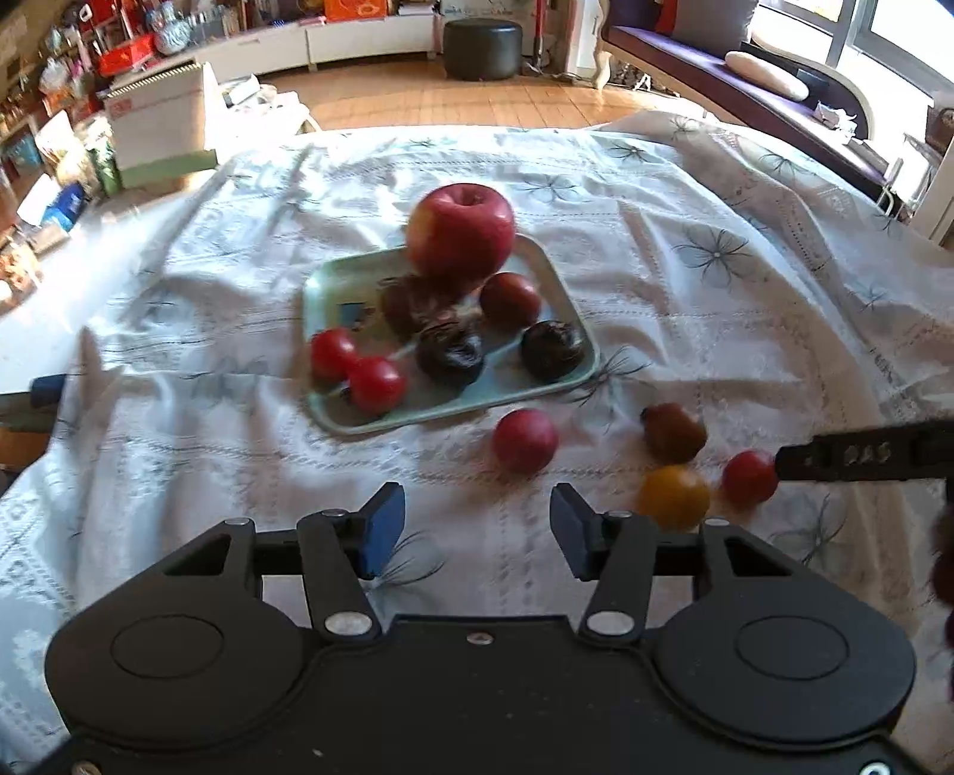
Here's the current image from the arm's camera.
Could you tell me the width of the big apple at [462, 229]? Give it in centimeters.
6.9 cm
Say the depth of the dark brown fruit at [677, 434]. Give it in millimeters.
231 mm
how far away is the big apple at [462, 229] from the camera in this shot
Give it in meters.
0.262 m
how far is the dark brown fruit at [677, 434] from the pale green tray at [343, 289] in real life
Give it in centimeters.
24.6 cm
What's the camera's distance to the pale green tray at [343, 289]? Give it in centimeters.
31.1 cm
